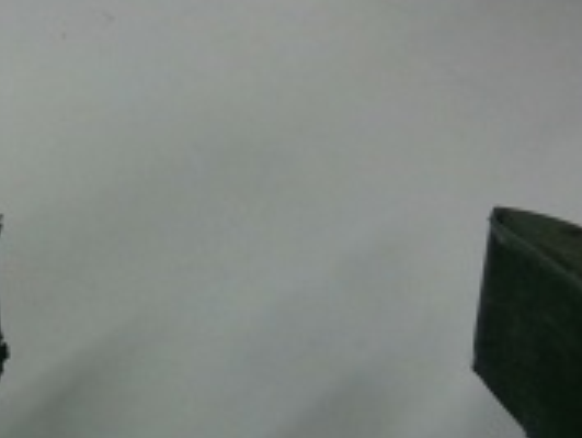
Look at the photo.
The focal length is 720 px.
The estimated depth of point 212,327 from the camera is 12.7 cm.
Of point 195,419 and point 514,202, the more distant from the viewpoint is point 514,202.
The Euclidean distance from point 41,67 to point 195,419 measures 8.8 cm.
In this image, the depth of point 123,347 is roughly 12.2 cm.
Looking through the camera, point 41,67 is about 15.6 cm away.
